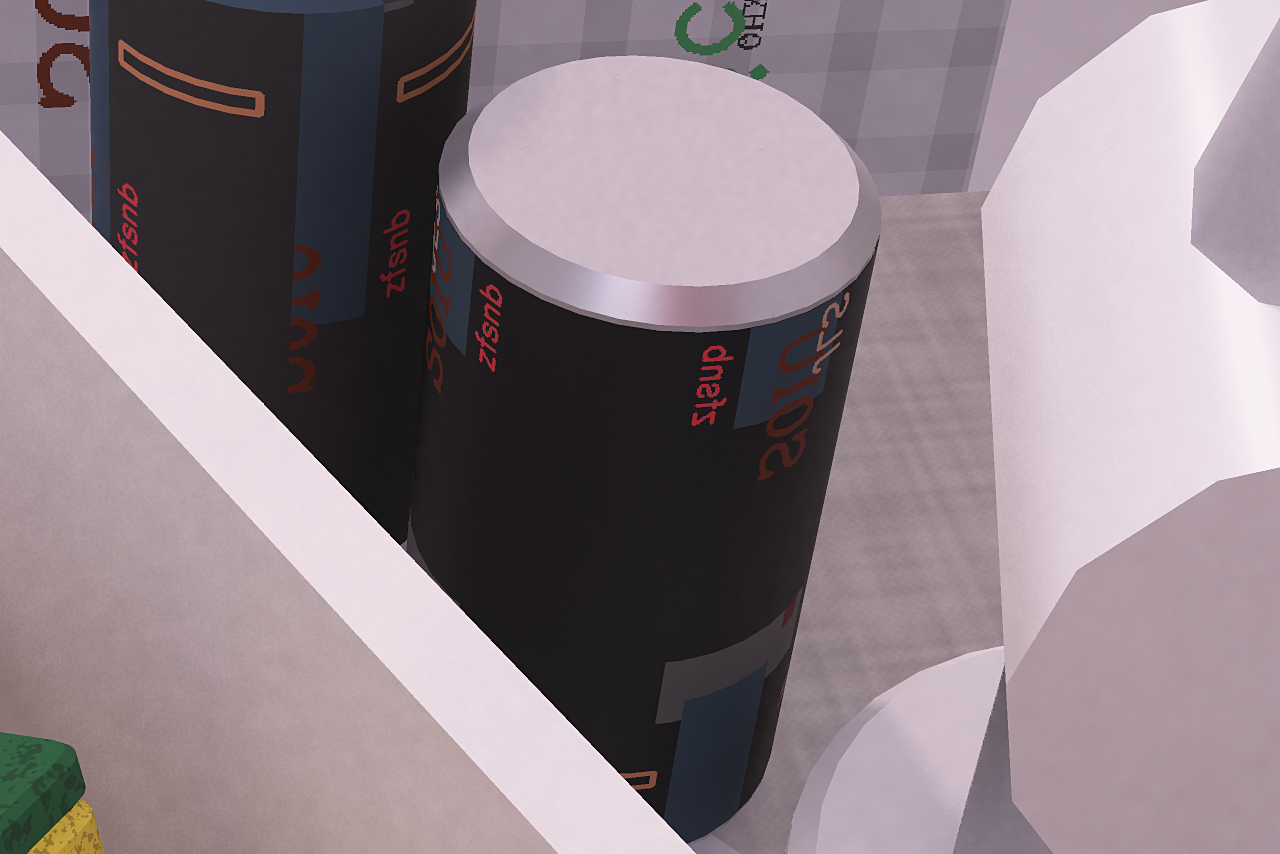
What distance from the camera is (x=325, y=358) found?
47.2 cm

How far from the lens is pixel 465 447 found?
1.386 feet

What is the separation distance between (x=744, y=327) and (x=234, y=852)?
0.120m

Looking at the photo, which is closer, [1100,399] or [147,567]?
[147,567]

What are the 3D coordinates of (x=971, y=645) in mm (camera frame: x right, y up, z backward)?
(61, -41, -523)

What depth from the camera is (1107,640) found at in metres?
0.333

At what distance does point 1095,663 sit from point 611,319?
93 millimetres

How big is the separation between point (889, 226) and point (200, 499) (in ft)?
1.161

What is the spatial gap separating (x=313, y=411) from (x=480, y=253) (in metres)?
0.088

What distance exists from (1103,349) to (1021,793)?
0.056m

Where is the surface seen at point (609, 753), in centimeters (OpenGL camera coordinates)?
(-0.5, -5.2, -44.9)

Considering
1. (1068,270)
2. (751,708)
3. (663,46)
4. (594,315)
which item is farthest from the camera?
(663,46)

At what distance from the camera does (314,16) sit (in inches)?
16.81

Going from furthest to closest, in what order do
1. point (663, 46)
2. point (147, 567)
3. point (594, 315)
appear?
point (663, 46), point (594, 315), point (147, 567)

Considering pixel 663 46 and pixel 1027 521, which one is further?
pixel 663 46

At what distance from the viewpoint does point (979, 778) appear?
0.417 m

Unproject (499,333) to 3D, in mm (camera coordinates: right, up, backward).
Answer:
(-20, 13, -404)

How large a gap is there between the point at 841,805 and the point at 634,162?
4.19 inches

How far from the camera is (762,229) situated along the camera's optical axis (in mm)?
406

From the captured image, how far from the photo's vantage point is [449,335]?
1.366 ft

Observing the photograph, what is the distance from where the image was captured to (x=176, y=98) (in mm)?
440

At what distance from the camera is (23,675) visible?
0.346 m
